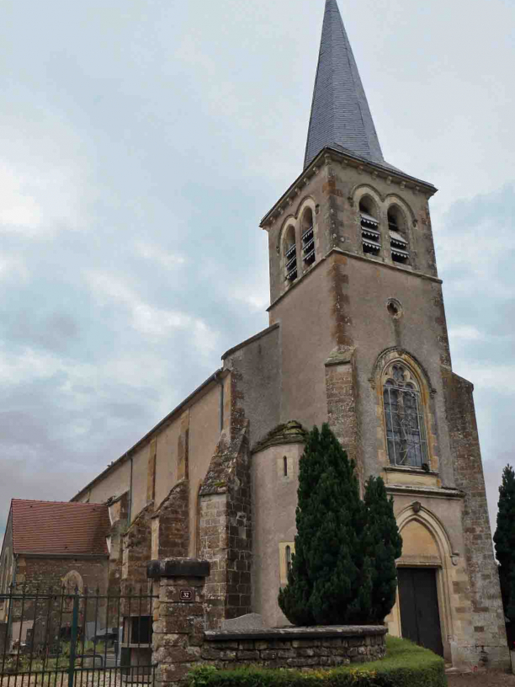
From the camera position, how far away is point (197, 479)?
2030 centimetres

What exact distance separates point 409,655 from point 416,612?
652 cm

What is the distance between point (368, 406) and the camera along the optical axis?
1699cm

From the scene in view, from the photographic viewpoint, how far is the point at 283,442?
16.7 metres

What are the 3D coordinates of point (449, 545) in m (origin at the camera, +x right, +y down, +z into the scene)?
(5.18, 5.43, 16.81)

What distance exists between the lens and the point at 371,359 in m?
17.7

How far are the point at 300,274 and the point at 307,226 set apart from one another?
5.92ft

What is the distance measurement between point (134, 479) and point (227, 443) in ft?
40.4

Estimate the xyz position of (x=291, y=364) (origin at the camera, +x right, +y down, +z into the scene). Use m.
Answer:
(1.03, 0.65, 19.01)

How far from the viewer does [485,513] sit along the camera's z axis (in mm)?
17292

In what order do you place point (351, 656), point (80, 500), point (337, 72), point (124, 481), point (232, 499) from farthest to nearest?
point (80, 500) → point (124, 481) → point (337, 72) → point (232, 499) → point (351, 656)

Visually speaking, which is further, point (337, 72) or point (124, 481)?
point (124, 481)

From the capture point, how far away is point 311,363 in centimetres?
1814

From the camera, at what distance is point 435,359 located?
19.3 meters

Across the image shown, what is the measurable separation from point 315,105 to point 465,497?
622 inches

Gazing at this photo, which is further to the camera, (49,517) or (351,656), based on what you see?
(49,517)

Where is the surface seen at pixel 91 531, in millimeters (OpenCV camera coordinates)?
(-7564, 8564, 28652)

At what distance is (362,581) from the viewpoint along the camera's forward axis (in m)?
13.0

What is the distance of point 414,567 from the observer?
1630 cm

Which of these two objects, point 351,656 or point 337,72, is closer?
point 351,656

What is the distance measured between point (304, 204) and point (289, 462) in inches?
366

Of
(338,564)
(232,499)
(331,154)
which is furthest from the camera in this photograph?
(331,154)

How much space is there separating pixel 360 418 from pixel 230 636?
8887 millimetres
